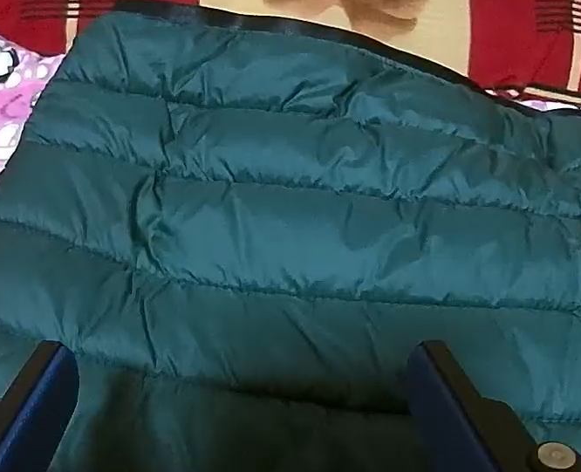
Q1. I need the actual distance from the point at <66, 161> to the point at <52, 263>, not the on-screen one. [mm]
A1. 48 millimeters

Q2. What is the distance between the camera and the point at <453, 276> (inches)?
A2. 6.8 inches

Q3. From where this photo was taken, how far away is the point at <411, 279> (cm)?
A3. 17.4 centimeters

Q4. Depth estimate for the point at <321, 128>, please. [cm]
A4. 21.2 centimeters

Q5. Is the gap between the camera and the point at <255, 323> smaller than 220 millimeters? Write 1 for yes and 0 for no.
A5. 1

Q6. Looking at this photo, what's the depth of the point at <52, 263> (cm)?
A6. 17.1 centimeters

